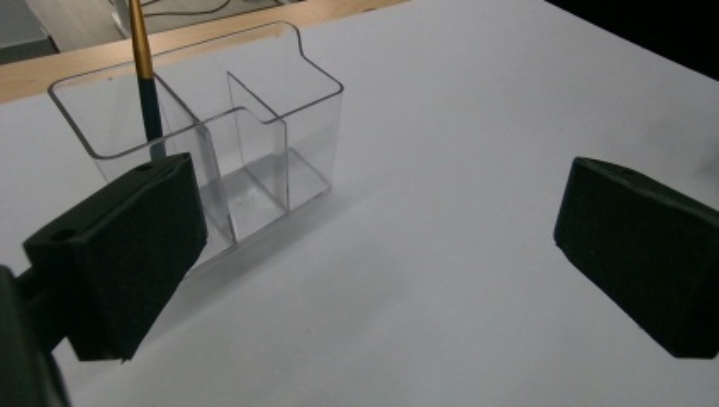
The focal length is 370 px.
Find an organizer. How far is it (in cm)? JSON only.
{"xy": [253, 160], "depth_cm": 19.2}
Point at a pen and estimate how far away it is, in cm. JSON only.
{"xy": [141, 44], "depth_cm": 17.2}
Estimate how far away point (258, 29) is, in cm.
21.3
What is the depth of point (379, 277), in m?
0.234
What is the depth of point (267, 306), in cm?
21.3
